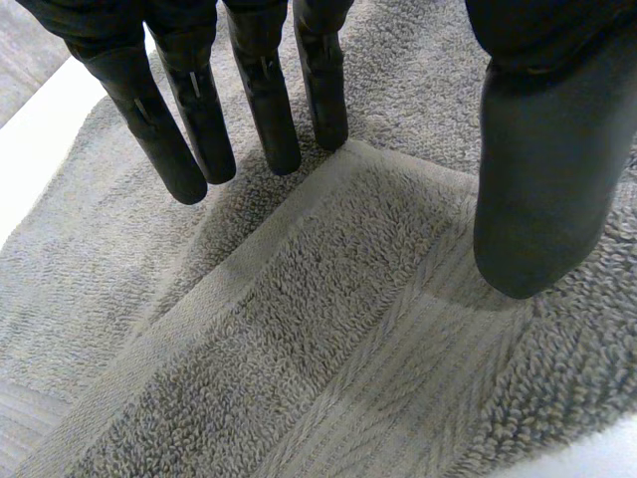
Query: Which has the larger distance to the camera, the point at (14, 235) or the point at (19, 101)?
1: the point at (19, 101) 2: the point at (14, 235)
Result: 1
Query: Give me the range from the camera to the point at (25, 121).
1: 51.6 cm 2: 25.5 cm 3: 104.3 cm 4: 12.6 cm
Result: 1
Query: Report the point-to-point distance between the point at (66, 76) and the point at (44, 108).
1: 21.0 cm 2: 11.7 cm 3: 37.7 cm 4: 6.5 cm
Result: 4
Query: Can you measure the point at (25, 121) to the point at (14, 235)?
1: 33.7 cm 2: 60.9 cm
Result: 1
